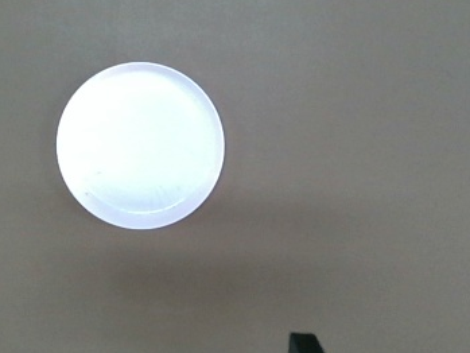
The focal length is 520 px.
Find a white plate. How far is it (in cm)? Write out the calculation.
Pixel: (139, 132)
Endpoints: (81, 86), (198, 204)
Apparent size = √((198 − 81)² + (204 − 86)²) = 166 px
Actual size ≈ 18.3 cm
Distance = focal length × actual size ÷ apparent size = 520 × 18.3 ÷ 166 = 57.3 cm
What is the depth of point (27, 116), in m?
0.590
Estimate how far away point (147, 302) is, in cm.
61.3
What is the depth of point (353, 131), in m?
0.583
